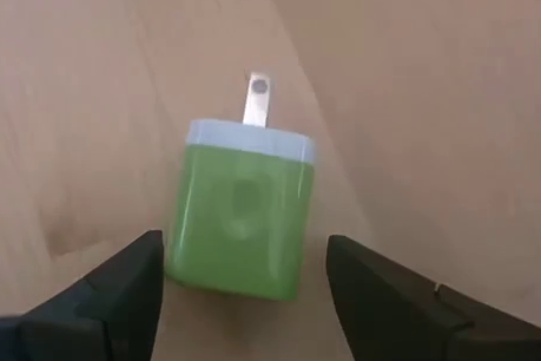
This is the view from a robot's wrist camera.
Teleop here, how wide is the green plug so I can set the jaws?
[a] 2.9 cm
[b] 4.2 cm
[a] 2.9 cm
What's the distance from my viewpoint to the green plug?
[a] 8.0 cm
[b] 11.6 cm
[a] 8.0 cm
